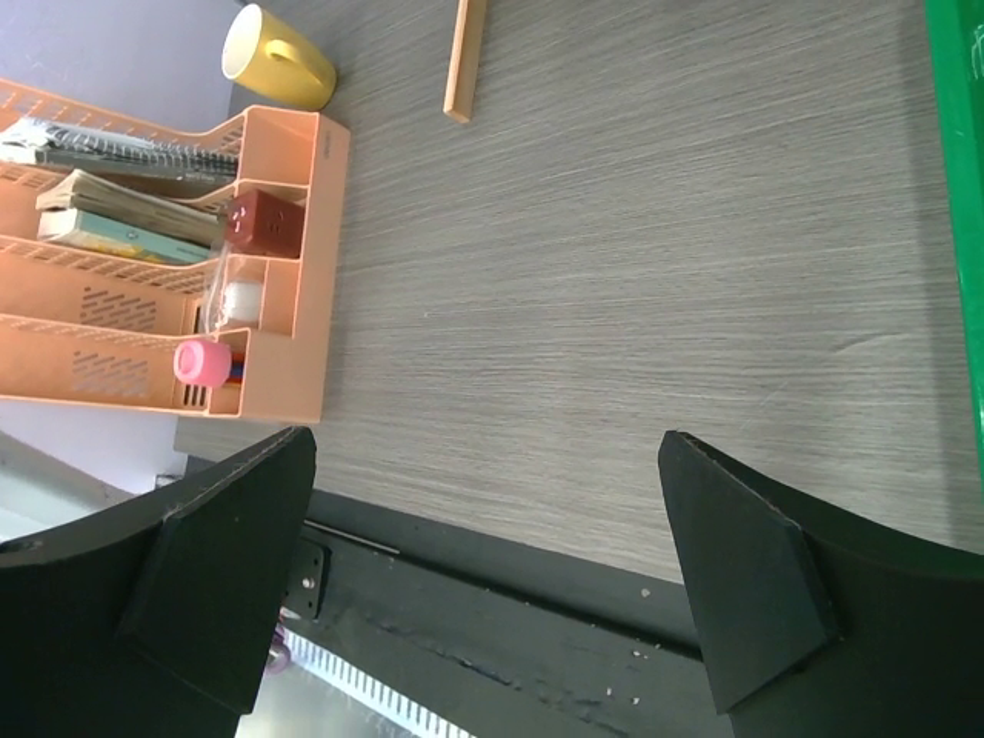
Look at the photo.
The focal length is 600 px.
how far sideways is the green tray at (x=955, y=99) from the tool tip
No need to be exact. right by 0.20 metres
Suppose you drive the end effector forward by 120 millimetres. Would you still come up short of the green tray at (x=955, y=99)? yes
